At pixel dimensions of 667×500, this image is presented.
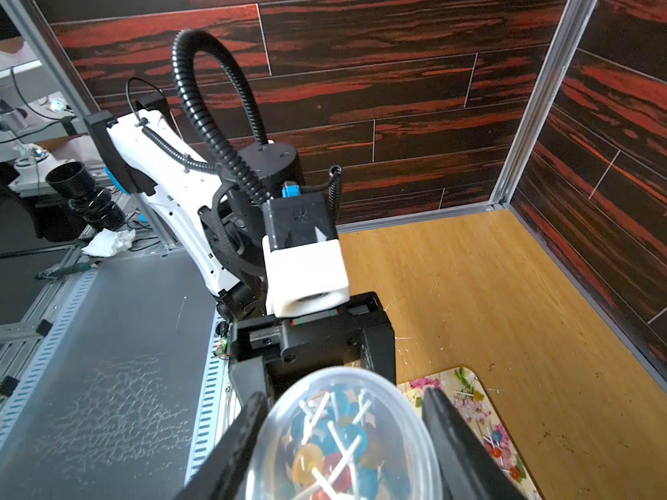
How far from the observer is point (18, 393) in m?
0.574

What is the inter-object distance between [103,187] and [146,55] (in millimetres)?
504

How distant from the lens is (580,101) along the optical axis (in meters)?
0.591

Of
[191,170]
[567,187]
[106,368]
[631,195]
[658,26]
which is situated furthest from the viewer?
[567,187]

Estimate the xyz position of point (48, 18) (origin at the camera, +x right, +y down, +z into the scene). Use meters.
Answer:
(-0.492, -0.373, 0.487)

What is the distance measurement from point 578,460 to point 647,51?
0.642 m

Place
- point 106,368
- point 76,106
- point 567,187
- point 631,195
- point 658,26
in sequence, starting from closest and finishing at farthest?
point 658,26, point 631,195, point 76,106, point 106,368, point 567,187

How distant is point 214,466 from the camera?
2.47 inches

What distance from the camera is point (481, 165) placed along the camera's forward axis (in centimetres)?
80.8

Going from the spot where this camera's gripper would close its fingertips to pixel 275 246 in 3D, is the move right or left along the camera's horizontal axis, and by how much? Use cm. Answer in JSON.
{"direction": "left", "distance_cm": 2.7}

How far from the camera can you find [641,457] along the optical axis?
16.92 inches

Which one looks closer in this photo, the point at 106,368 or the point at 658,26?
the point at 658,26

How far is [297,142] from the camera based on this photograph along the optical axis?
0.692 m

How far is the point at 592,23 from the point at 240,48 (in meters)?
0.702

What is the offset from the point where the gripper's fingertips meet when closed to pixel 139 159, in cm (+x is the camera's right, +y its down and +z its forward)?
(-24.3, -15.4, 25.3)

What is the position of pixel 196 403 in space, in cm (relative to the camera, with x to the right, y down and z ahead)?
(-25.7, 26.8, 53.2)

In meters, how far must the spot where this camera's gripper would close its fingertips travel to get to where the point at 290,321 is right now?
0.088

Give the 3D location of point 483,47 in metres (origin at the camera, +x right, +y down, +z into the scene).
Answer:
(0.326, -0.412, 0.599)

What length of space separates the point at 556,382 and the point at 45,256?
4.325 ft

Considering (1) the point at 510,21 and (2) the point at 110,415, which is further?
(1) the point at 510,21

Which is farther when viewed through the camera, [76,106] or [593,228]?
[593,228]

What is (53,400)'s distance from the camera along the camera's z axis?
0.558 meters

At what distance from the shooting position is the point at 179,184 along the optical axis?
344 mm

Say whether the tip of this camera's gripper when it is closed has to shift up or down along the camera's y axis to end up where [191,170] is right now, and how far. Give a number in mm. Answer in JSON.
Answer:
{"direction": "up", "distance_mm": 142}

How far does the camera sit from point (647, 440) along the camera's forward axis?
17.42 inches

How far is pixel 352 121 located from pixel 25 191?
4.157 ft

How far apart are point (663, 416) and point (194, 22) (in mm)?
1040
